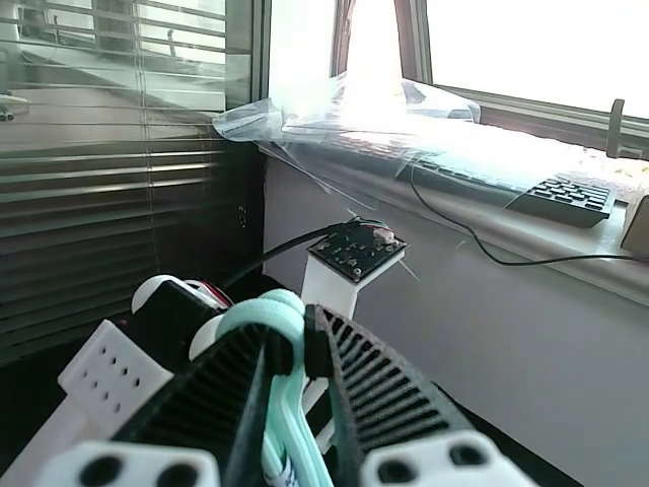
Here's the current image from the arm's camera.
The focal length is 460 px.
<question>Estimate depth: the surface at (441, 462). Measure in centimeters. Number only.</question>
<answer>7.5</answer>
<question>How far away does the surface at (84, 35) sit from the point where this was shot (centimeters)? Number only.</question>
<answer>53.3</answer>
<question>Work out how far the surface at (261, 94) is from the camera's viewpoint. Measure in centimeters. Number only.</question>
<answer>68.5</answer>
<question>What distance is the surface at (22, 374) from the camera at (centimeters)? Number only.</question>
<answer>59.9</answer>
